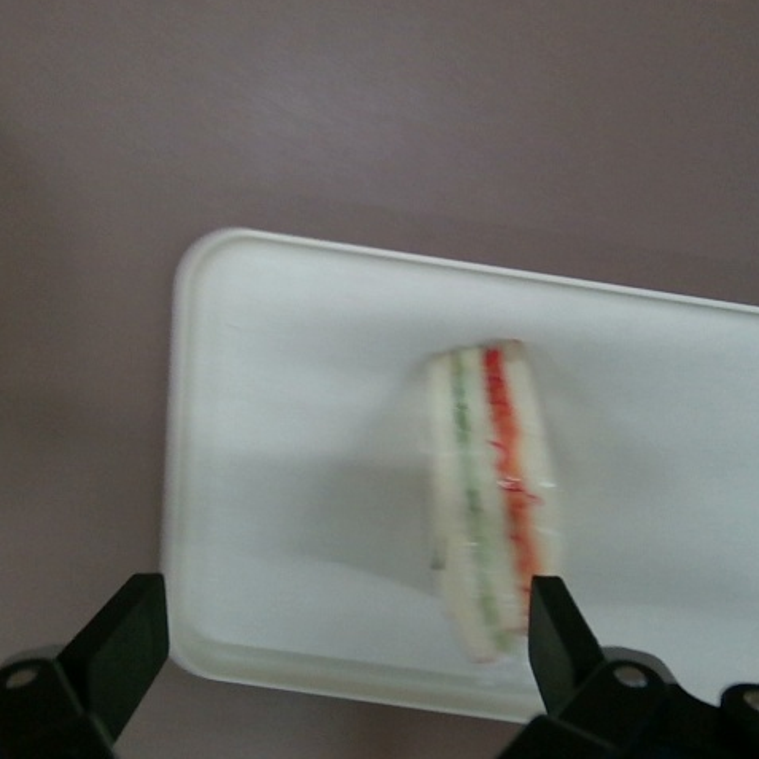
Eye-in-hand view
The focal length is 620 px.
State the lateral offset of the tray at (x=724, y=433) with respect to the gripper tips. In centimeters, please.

right: 18.9 centimeters

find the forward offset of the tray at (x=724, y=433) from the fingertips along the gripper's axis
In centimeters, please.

17.0 centimeters

